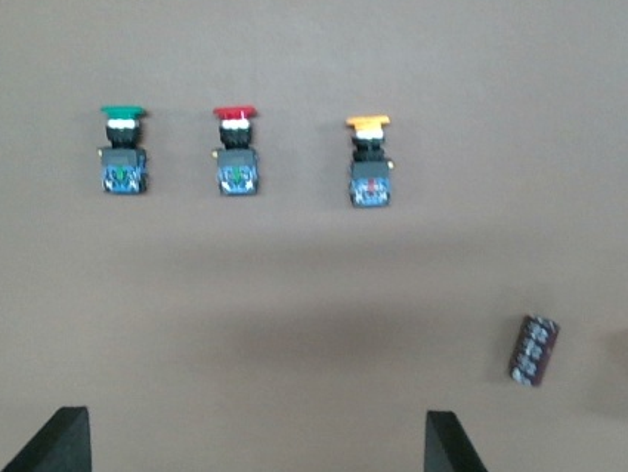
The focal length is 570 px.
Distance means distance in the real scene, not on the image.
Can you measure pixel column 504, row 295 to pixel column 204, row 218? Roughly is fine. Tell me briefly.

roughly 30 centimetres

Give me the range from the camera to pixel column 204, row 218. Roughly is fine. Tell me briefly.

That's 54 centimetres.

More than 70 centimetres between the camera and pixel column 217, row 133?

no

